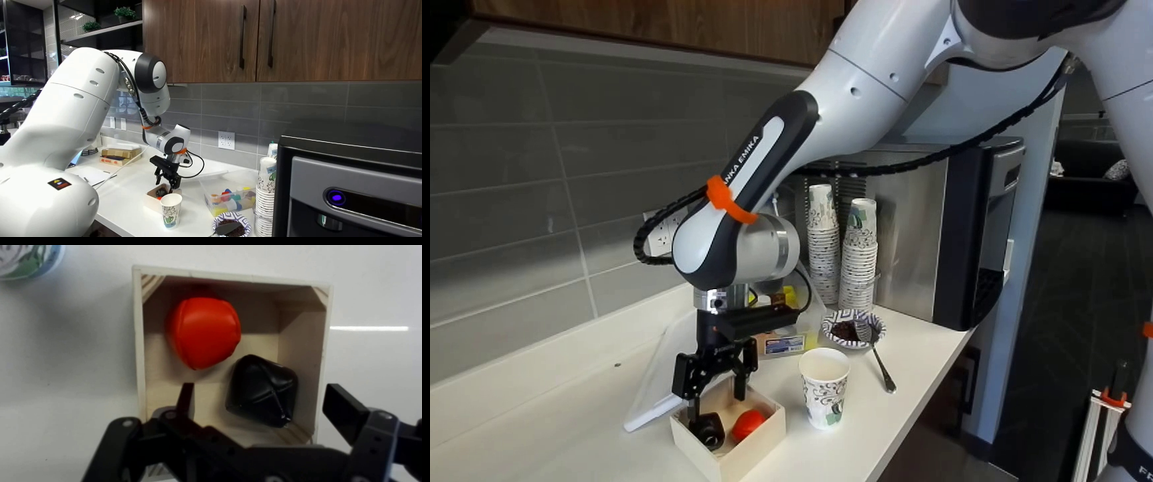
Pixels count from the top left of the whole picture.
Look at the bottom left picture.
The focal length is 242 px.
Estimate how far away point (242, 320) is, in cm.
21.3
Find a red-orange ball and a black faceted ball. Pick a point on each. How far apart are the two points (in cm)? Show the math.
Red-orange ball: pixel (206, 331), depth ~ 16.2 cm
Black faceted ball: pixel (263, 396), depth ~ 18.1 cm
Gap in the image plane ~ 6.2 cm
Depth gap = 18.1 - 16.2 = 1.9 cm
Total distance = sqrt(gap in the image plane**2 + depth gap**2) = sqrt(6.2**2 + 1.9**2) = 6.5 cm
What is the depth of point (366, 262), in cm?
24.0
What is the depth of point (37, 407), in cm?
18.3
